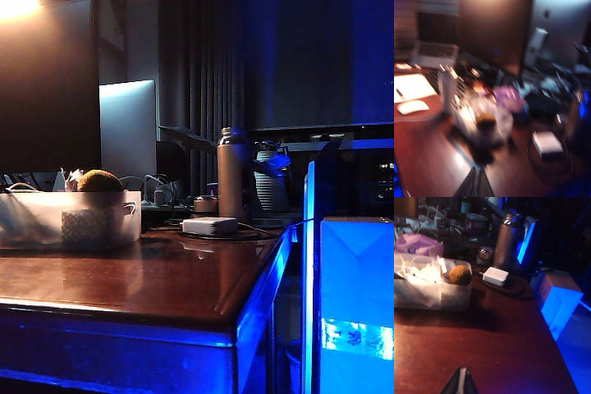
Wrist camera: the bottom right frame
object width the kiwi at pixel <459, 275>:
6cm
